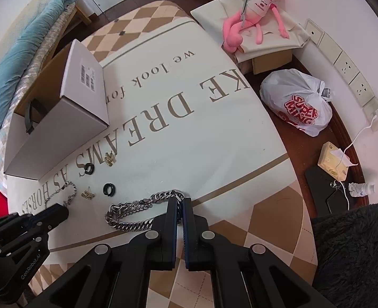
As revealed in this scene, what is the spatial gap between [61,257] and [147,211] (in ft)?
0.554

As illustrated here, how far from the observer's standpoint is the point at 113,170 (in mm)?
153

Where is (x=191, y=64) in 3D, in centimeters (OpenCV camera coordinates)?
(0.4, -10.3, 16.6)

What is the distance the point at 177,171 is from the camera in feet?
0.459

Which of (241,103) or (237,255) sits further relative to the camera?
(241,103)

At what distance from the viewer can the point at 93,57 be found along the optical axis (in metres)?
0.177

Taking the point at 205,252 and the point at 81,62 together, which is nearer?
the point at 205,252

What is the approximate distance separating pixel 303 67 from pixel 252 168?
0.723m

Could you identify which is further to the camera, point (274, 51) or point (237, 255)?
point (274, 51)

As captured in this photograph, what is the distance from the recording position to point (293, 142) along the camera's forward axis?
0.539 meters

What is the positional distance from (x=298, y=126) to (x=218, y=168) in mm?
513

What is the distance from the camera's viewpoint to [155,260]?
0.061 m

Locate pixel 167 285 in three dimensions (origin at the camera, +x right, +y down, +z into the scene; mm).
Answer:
(-18, 122, 115)

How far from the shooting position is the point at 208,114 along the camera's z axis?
147mm

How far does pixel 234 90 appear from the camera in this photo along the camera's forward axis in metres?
0.148

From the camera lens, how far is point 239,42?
38.9cm

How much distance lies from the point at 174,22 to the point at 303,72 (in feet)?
2.114
